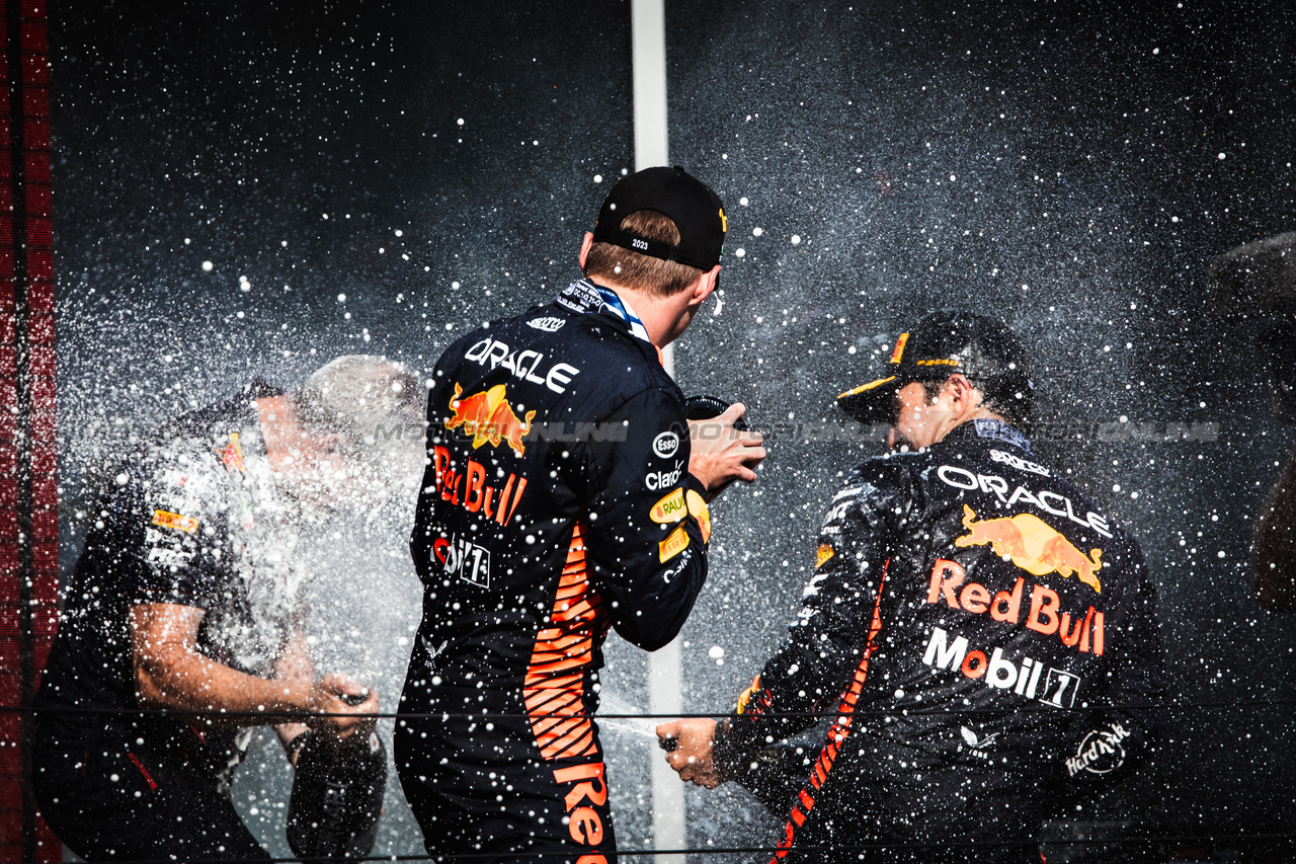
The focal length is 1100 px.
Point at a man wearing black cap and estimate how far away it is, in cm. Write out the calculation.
Location: (561, 531)
Edges: (473, 853), (660, 167)
Size in pixels = √((660 − 473)² + (853 − 167)²) = 711 px
Physical size ≈ 104.0 cm
Depth = focal length × physical size / size in pixels = 1100 × 104.0 / 711 = 160.9 cm
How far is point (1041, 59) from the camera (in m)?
2.324
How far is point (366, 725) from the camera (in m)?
2.354
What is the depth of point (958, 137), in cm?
231.4
